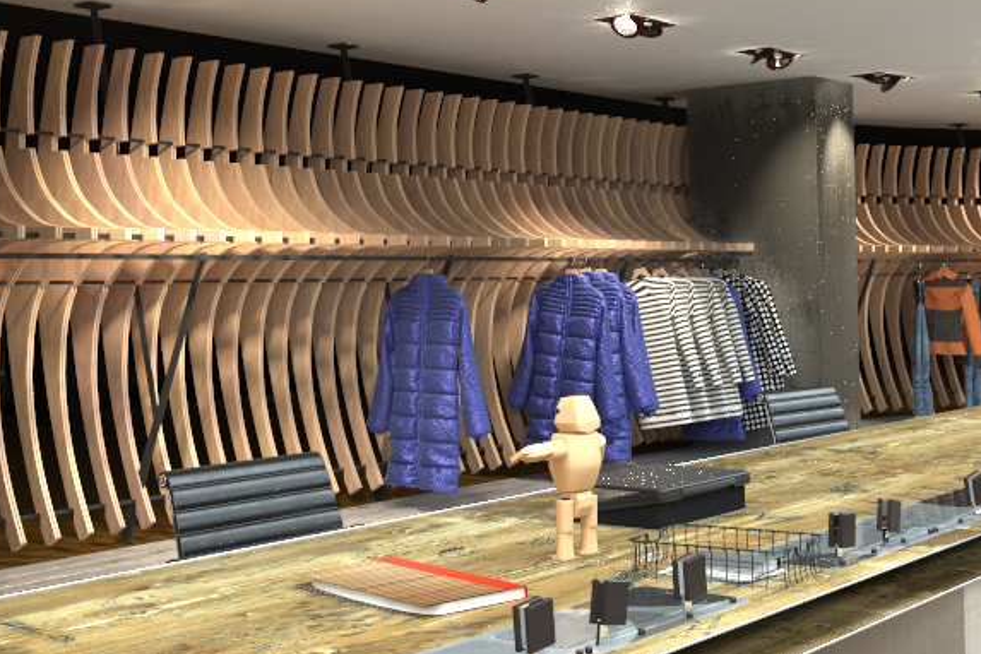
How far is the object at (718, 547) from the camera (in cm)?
266.0
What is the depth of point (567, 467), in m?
2.783
